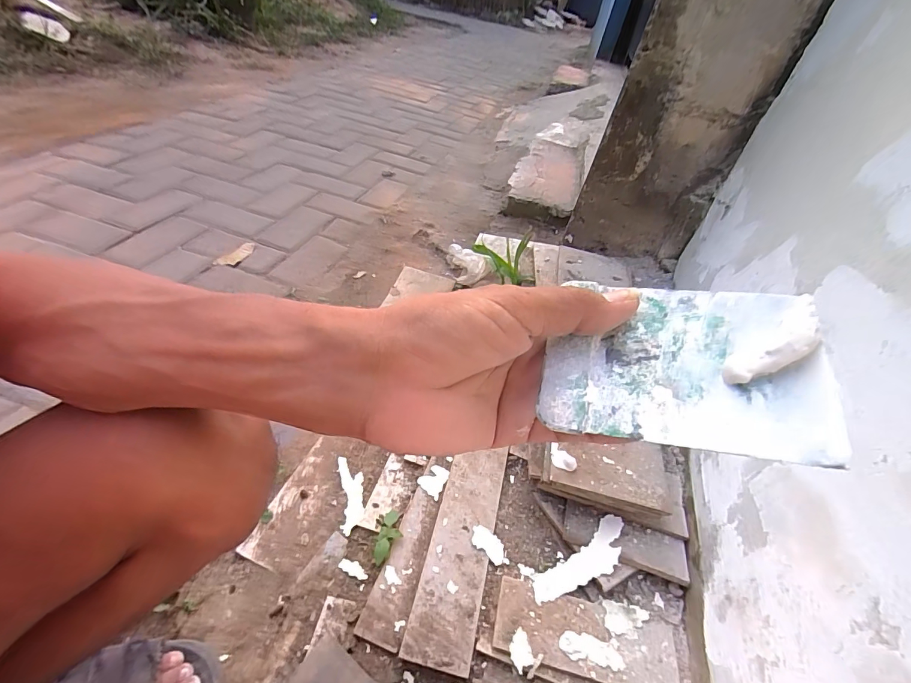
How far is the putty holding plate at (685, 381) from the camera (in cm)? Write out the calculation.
Edges: (545, 348), (839, 387)
Actual span ≈ 12.3 cm
Apparent span = √((839 - 545)² + (387 - 348)²) = 297 px
Focal length ≈ 410 px
Distance = focal length · actual span / apparent span = 410 · 12.3 / 297 = 17.0 cm
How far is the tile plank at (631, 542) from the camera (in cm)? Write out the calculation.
Edges: (563, 520), (687, 564)
Actual span ≈ 16.6 cm
Apparent span = √((687 - 563)² + (564 - 520)²) = 132 px
Distance = focal length · actual span / apparent span = 410 · 16.6 / 132 = 51.6 cm
